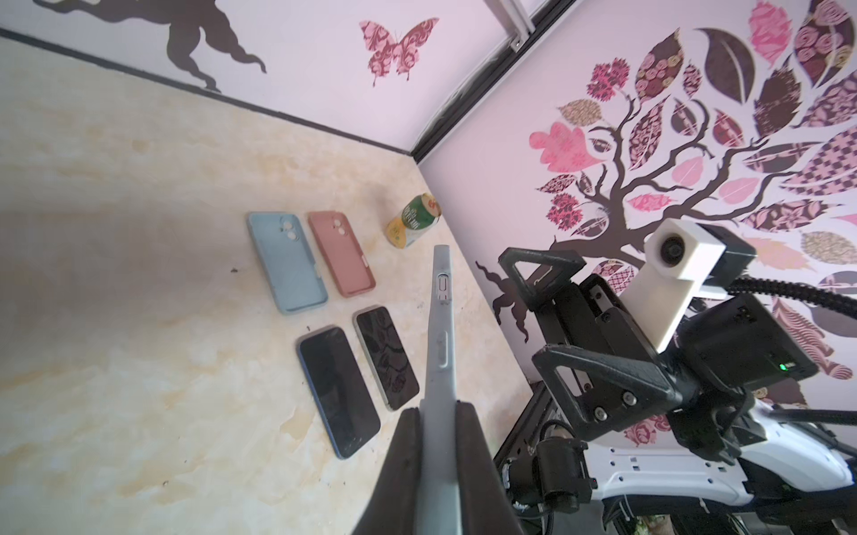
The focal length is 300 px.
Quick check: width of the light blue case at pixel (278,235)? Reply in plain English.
Around 7.3 cm, I'd say.
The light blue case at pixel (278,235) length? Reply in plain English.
15.1 cm end to end.
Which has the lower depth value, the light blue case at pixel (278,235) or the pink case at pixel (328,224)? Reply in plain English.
Should be the light blue case.
